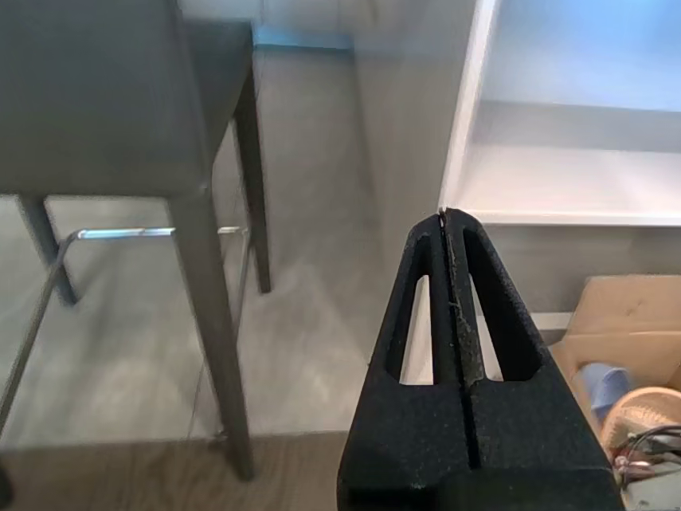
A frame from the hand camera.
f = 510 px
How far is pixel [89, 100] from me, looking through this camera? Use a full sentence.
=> From where the picture was taken, pixel [89, 100] is about 0.44 m away.
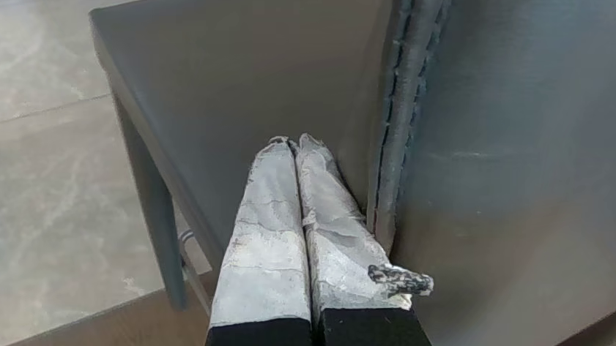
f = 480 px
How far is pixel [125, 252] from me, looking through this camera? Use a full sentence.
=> From where the picture was taken, pixel [125, 252] is about 0.85 m away.
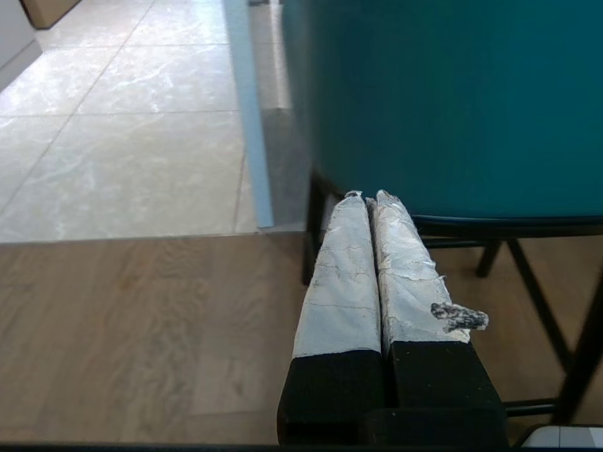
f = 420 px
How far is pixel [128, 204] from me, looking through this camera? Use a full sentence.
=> From where the picture was taken, pixel [128, 204] is about 1.12 m away.
